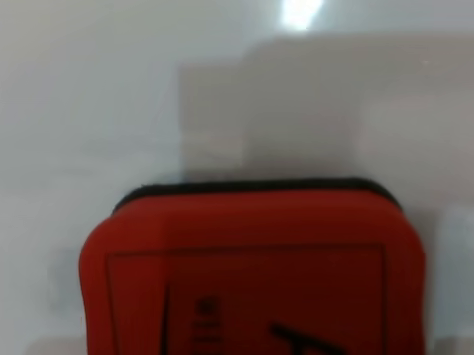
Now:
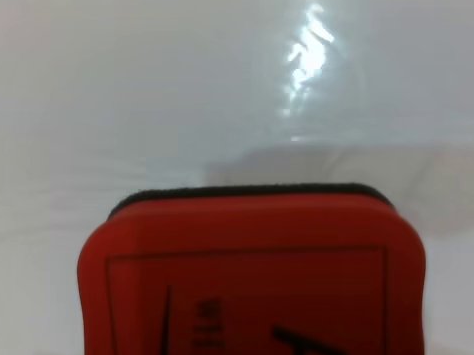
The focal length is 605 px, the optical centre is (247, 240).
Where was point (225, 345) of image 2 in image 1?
moved
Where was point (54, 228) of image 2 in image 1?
out of view
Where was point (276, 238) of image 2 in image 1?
moved
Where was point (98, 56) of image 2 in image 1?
out of view
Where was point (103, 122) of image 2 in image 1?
out of view
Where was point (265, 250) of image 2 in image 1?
moved
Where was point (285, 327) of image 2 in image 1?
moved
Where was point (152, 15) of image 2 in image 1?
out of view
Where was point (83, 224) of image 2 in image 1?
out of view
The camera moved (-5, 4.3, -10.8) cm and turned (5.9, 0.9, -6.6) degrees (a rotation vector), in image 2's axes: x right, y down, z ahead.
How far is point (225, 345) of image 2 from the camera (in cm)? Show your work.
Same point in image 1: it moved, so can't triangulate
Depth: about 10.1 cm
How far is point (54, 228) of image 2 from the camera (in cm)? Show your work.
Same point in image 1: out of view, so can't triangulate
Depth: about 21.2 cm
